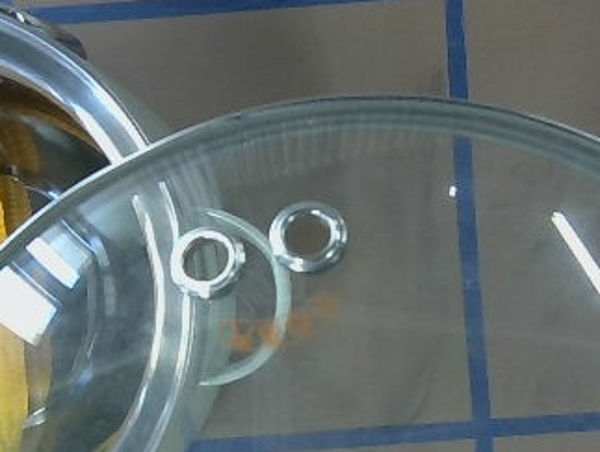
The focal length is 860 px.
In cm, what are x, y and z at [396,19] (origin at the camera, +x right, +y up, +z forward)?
(5.2, 11.0, 47.0)

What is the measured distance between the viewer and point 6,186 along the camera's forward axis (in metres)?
0.418

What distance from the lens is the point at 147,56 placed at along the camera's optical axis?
0.474 meters

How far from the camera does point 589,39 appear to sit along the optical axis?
0.466 m

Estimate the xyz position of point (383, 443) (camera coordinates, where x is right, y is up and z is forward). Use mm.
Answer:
(44, -115, 446)

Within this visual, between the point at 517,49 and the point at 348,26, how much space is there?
9.1 cm

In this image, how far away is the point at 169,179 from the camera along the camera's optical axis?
8.89 inches

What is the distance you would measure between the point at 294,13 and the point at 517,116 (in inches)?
11.08

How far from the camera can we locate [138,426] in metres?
0.278

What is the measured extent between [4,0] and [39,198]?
0.121 metres

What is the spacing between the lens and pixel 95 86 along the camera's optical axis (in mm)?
338

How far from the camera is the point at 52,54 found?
34.2 centimetres

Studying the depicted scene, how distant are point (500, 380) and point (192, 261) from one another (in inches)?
10.17

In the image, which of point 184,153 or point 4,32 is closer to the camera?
point 184,153

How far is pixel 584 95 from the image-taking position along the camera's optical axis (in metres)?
0.465

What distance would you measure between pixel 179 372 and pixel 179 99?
22.3 centimetres

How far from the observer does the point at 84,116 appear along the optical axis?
343mm

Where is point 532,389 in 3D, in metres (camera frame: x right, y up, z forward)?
(0.123, -0.087, 0.448)

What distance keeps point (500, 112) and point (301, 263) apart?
0.071 m
